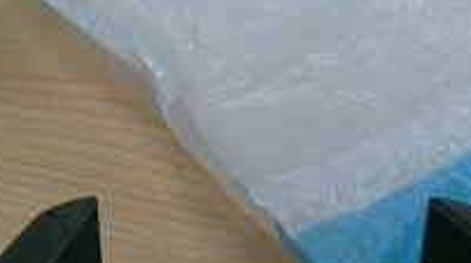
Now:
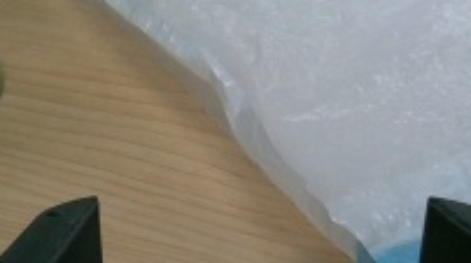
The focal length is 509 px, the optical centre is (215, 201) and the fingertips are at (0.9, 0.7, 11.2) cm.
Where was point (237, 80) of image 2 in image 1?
[169, 70]
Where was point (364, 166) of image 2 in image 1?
[294, 147]
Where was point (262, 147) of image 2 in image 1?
[192, 135]
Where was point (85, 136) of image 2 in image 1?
[27, 135]
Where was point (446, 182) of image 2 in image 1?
[373, 159]
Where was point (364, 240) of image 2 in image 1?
[285, 220]
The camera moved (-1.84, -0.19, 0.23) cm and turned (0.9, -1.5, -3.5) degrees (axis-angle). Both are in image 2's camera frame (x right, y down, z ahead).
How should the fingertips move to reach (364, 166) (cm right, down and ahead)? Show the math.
Same point in image 1: (294, 147)
Lens distortion: small
Without the rotation = (294, 147) rotated by (-0.9, 1.5, 3.5) degrees = (310, 160)
Parallax in x = 310 - 364 = -54 px
Pixels from centre = 310 - 215 = 95 px
Depth = (focal length * move right - pixels from centre * move ahead) / parallax = (509 * (-1.84) - 95 * 0.23) / (-54) = (-936.56 - 21.85) / (-54) = -958.41 / (-54) = 17.7 cm
Right of the camera = (x - centre x) * depth / focal length = (364 - 215) * 17.7 / 509 = 5.2 cm
Down from the camera = (y - centre y) * depth / focal length = (166 - 201) * 17.7 / 509 = -1.2 cm
From the fingertips = (right, down, depth) - fingertips = (5.2, -1.2, 17.7) - (0.9, 0.7, 11.2) = (4.3, -1.9, 6.5) cm
If I closed now, would that point be between the fingertips? no
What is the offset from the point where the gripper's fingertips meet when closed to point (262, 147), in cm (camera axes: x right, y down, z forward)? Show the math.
Same point in image 1: (192, 135)
Lens distortion: small
Without the rotation = (192, 135) rotated by (-0.9, 1.5, 3.5) degrees = (209, 142)
Parallax in x = 209 - 262 = -53 px
Pixels from centre = 209 - 215 = -6 px
Depth = (focal length * move right - pixels from centre * move ahead) / parallax = (509 * (-1.84) - (-6) * 0.23) / (-53) = (-936.56 - (-1.38)) / (-53) = -935.18 / (-53) = 17.6 cm
Right of the camera = (x - centre x) * depth / focal length = (262 - 215) * 17.6 / 509 = 1.6 cm
Down from the camera = (y - centre y) * depth / focal length = (147 - 201) * 17.6 / 509 = -1.9 cm
From the fingertips = (right, down, depth) - fingertips = (1.6, -1.9, 17.6) - (0.9, 0.7, 11.2) = (0.7, -2.6, 6.4) cm
If I closed now, would that point be between the fingertips? no
